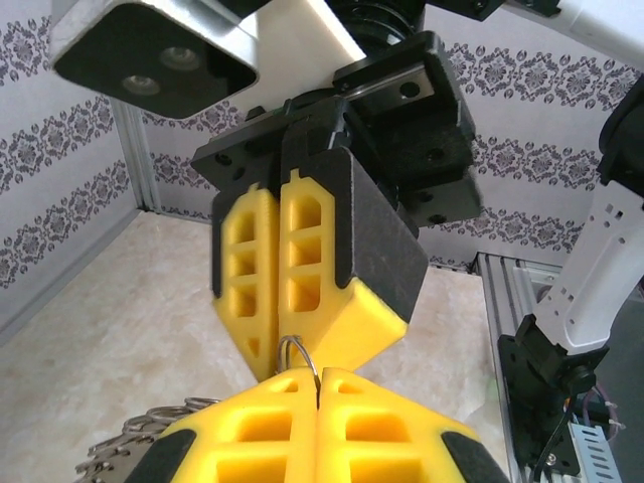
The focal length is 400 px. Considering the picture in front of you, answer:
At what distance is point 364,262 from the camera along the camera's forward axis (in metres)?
0.106

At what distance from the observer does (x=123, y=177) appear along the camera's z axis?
2.721 ft

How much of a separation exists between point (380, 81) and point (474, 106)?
1.928 ft

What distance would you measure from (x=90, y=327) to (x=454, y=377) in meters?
0.548

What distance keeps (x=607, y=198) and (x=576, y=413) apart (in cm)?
33.4

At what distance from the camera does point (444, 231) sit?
0.784 m

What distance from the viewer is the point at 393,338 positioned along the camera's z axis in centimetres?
11.7

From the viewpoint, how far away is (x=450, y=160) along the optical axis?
134 mm

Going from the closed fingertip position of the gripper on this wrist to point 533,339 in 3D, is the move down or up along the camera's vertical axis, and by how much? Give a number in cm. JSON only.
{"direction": "down", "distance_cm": 8.0}

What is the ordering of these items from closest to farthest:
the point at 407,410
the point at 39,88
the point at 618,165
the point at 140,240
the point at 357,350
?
the point at 407,410
the point at 357,350
the point at 618,165
the point at 39,88
the point at 140,240

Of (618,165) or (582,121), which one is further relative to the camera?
(582,121)

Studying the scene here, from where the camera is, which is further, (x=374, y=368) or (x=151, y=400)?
(x=374, y=368)

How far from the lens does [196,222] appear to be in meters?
0.826

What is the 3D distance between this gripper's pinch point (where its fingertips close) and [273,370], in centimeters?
2.3

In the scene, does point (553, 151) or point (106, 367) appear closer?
point (106, 367)

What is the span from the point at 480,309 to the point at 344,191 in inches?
25.18

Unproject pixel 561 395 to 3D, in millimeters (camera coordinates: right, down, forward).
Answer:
(298, 182, 472)

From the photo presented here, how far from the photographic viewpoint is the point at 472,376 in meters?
0.567

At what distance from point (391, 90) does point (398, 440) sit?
3.89 inches

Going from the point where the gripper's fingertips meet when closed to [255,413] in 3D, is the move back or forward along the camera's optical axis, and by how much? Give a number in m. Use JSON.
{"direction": "back", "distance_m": 0.021}

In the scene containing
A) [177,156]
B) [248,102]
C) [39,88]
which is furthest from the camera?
[177,156]

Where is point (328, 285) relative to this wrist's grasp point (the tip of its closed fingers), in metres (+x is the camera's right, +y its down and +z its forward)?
(0.003, -0.024, 0.011)

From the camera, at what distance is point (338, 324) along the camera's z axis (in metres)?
0.104

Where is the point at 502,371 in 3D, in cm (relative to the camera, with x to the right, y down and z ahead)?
(27.3, 18.5, 57.3)

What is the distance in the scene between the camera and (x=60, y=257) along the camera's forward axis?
2.306 feet

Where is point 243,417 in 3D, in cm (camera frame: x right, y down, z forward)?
(-1.3, 3.1, 7.2)

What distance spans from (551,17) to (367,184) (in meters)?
0.165
